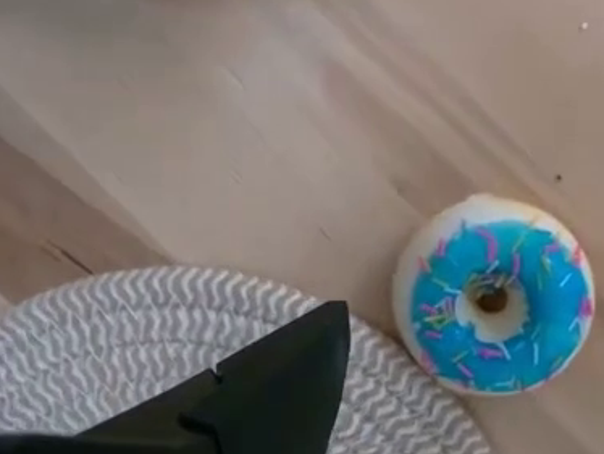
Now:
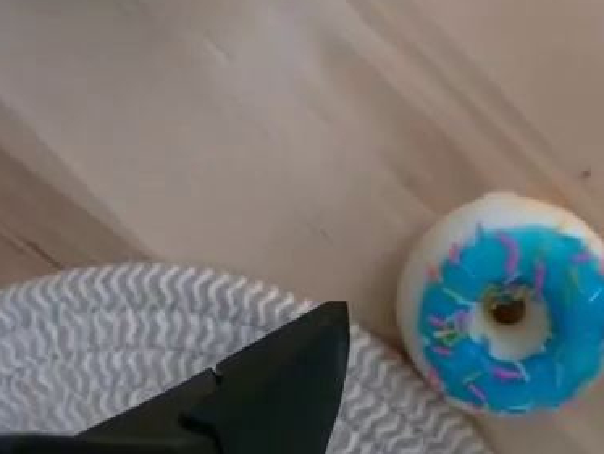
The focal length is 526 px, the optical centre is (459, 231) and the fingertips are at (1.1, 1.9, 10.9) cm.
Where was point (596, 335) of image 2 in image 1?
[568, 317]
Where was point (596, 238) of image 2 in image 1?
[566, 231]
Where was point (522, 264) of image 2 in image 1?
[500, 254]
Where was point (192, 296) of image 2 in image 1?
[211, 294]
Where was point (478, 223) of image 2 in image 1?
[462, 220]
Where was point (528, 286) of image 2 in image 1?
[507, 274]
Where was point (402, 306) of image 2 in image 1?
[397, 295]
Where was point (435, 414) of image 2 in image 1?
[428, 396]
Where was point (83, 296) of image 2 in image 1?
[113, 297]
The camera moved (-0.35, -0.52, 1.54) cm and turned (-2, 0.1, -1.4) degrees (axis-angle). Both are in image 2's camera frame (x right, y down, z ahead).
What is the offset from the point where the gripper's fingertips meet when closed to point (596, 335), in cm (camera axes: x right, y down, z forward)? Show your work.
Match in image 1: (568, 317)
Lens distortion: small
Corrected for the turn = (568, 317) rotated by (2, -0.1, 1.4) degrees = (565, 301)
Disparity in y = 301 - 335 = -34 px
Pixels from centre = 301 - 231 = 70 px
Depth = (focal length * move down - pixels from centre * move ahead) / disparity = (526 * (-0.52) - 70 * 1.54) / (-34) = (-273.52 - 107.8) / (-34) = -381.32 / (-34) = 11.2 cm
Right of the camera = (x - centre x) * depth / focal length = (596 - 459) * 11.2 / 526 = 2.9 cm
Down from the camera = (y - centre y) * depth / focal length = (335 - 231) * 11.2 / 526 = 2.2 cm
From the fingertips = (right, down, depth) - fingertips = (2.9, 2.2, 11.2) - (1.1, 1.9, 10.9) = (1.8, 0.3, 0.3) cm
Between the fingers? yes
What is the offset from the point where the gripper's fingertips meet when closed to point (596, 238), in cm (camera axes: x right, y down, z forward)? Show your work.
Match in image 1: (566, 231)
Lens distortion: small
Corrected for the turn = (566, 231) rotated by (2, -0.1, 1.4) degrees = (565, 215)
Disparity in x = 565 - 596 = -31 px
Pixels from centre = 565 - 459 = 106 px
Depth = (focal length * move right - pixels from centre * move ahead) / disparity = (526 * (-0.35) - 106 * 1.54) / (-31) = (-184.1 - 163.24) / (-31) = -347.34 / (-31) = 11.2 cm
Right of the camera = (x - centre x) * depth / focal length = (596 - 459) * 11.2 / 526 = 2.9 cm
Down from the camera = (y - centre y) * depth / focal length = (238 - 231) * 11.2 / 526 = 0.1 cm
From the fingertips = (right, down, depth) - fingertips = (2.9, 0.1, 11.2) - (1.1, 1.9, 10.9) = (1.8, -1.8, 0.3) cm
Between the fingers? maybe
